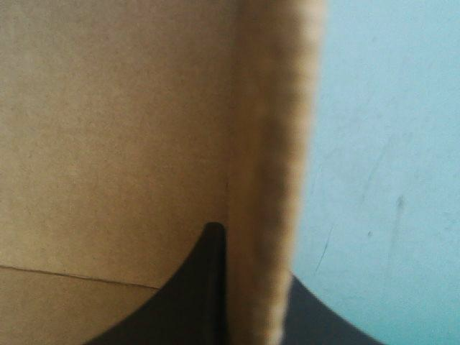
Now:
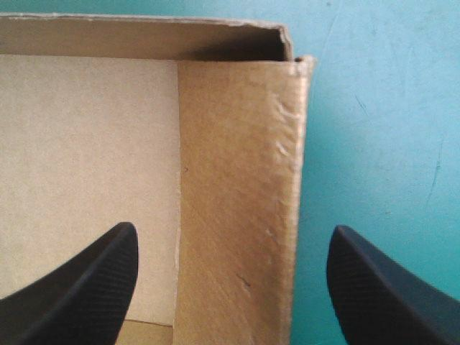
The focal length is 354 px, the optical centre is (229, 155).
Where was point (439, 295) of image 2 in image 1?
on the gripper
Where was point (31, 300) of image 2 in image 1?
on the gripper
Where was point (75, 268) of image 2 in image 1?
on the gripper
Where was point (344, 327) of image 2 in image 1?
on the gripper
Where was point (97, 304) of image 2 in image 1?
on the gripper
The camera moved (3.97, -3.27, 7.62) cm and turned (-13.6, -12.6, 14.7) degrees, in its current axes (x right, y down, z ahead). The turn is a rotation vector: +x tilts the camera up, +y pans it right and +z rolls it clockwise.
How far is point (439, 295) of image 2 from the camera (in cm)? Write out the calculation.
In image 1: it moves with the camera, so can't triangulate
Estimated depth ≈ 7.9 cm
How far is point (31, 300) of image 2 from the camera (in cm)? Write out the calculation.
In image 1: it moves with the camera, so can't triangulate
Estimated depth ≈ 7.3 cm
